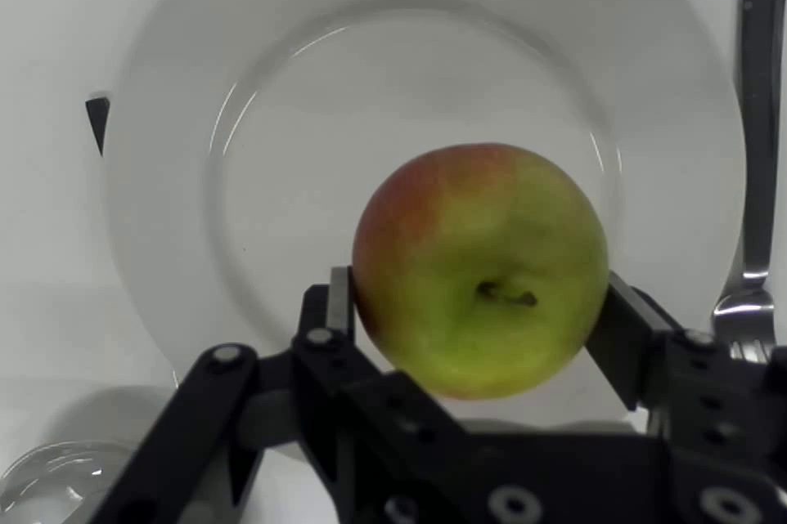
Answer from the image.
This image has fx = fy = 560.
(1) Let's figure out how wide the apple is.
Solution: I'd say 0.064 m.
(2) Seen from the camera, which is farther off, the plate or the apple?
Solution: The plate, I'd say.
